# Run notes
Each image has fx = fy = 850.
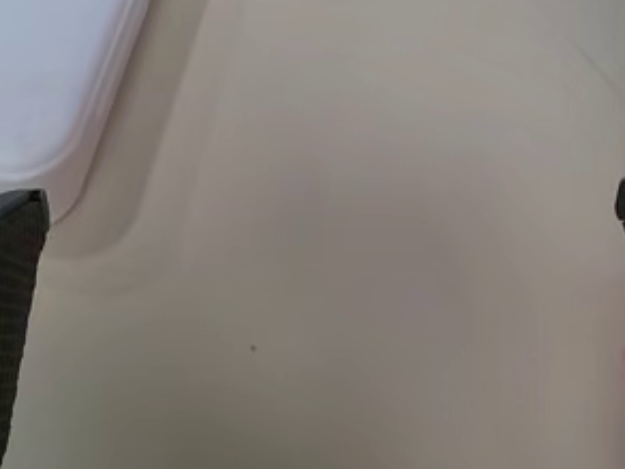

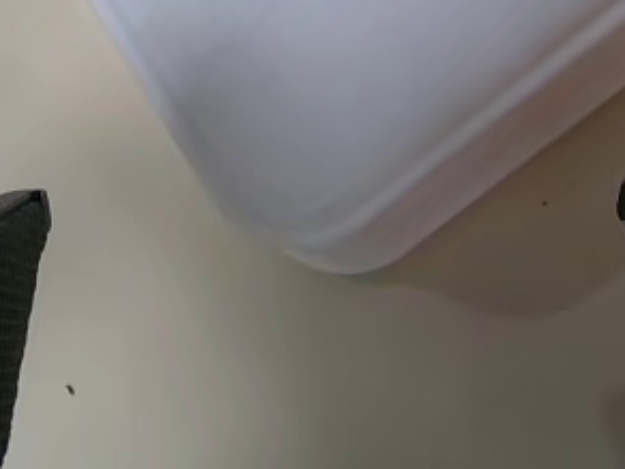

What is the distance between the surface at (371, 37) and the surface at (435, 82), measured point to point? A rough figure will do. 1cm
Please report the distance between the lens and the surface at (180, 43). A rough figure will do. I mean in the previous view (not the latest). 25cm
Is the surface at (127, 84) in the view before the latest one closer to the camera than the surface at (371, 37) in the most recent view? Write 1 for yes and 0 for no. 0
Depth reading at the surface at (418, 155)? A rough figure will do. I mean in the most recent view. 11cm
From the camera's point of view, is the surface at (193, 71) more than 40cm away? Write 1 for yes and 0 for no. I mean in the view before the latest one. 0
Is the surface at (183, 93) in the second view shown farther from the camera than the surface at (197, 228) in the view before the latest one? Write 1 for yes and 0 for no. 0
